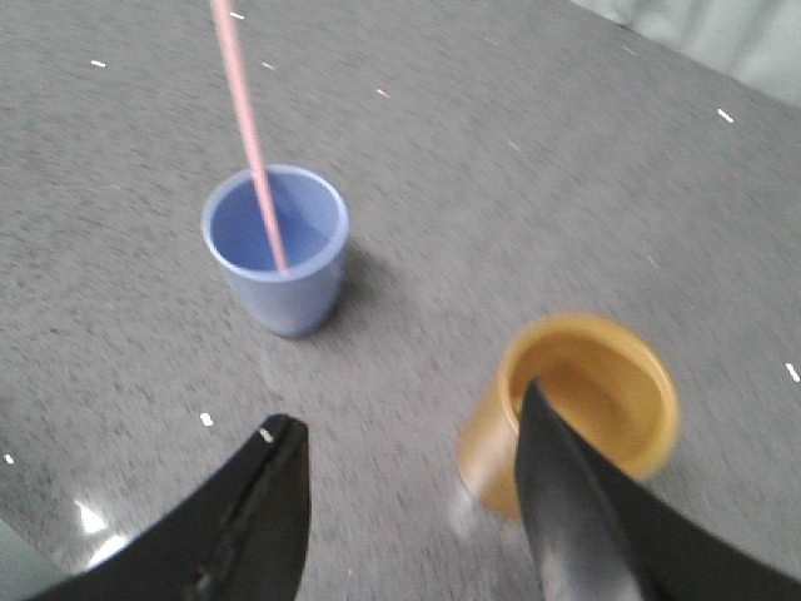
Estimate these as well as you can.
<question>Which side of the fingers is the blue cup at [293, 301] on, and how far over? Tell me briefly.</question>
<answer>Something like 7 cm to the left.</answer>
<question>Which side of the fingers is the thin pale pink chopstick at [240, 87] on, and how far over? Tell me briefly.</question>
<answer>Something like 9 cm to the left.</answer>
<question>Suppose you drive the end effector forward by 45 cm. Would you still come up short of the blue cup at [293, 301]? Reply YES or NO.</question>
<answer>NO</answer>
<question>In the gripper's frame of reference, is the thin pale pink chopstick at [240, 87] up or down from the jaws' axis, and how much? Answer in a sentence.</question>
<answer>You'd move 5 cm up.</answer>
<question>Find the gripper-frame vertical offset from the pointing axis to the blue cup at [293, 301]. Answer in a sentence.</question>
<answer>Move 6 cm down.</answer>
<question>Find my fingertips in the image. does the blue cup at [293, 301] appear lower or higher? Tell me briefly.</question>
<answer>In the image, the blue cup at [293, 301] appears higher than the fingertips.</answer>
